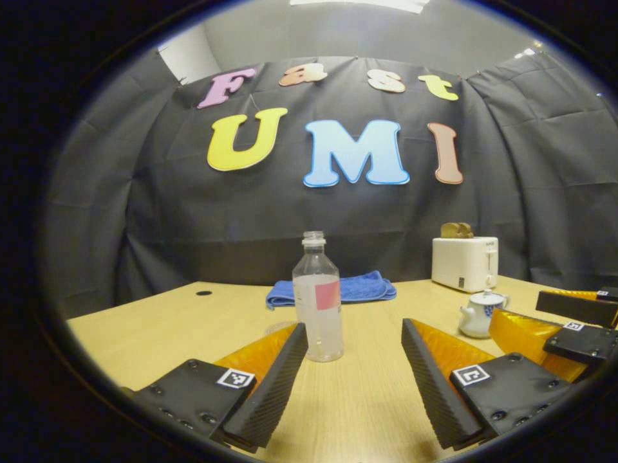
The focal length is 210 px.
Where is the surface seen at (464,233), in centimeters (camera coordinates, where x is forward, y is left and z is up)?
(46.4, -43.9, -0.6)

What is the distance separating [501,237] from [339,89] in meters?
0.99

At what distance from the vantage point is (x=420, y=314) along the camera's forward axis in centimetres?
35.2

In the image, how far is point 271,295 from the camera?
0.50 metres

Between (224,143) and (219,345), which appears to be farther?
(224,143)

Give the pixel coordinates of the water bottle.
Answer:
(318,297)

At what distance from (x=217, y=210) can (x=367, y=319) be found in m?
0.66

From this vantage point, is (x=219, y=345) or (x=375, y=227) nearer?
(x=219, y=345)

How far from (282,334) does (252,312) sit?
386 millimetres

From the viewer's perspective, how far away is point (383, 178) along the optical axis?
662 millimetres

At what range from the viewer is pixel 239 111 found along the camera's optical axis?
75.8 centimetres

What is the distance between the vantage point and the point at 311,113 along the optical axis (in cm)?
71.5

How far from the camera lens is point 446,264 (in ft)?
1.65

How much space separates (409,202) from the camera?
2.123 feet

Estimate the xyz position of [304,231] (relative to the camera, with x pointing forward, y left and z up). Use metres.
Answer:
(0.690, 0.017, 0.001)

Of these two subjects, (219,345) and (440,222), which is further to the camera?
(440,222)

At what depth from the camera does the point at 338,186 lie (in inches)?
26.82

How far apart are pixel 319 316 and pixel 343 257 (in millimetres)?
444
